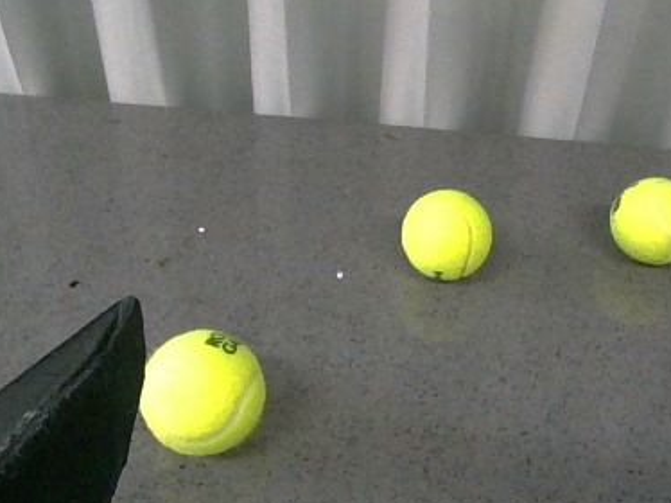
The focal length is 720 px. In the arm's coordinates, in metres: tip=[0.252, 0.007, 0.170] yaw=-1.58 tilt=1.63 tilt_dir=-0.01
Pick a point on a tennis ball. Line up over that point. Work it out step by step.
Tennis ball: pixel (201, 394)
Where the gripper would land: below the image
Error right in the image ≈ -0.087 m
Error up in the image ≈ 0.198 m
Image right, in the arm's axes = (cos(yaw), sin(yaw)) = (cos(-1.58), sin(-1.58)) = (-0.009, -1.000)
Image up, in the arm's axes = (-sin(yaw), cos(yaw)) = (1.000, -0.009)
Move = error right × image right + error up × image up = -0.087 × (-0.009, -1.000) + 0.198 × (1.000, -0.009) = (0.199, 0.085) m
New position = tip + move = (0.252, 0.007) + (0.199, 0.085) = (0.451, 0.092) m
Distance to move = √(0.199² + 0.085²) = 0.216 m
Lined up before the move (within 0.02 m)? 0.216 ≥ 0.02, so no
